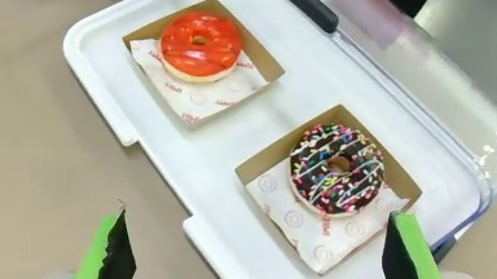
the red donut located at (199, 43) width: 9.0 centimeters
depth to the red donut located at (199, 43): 52.8 centimeters
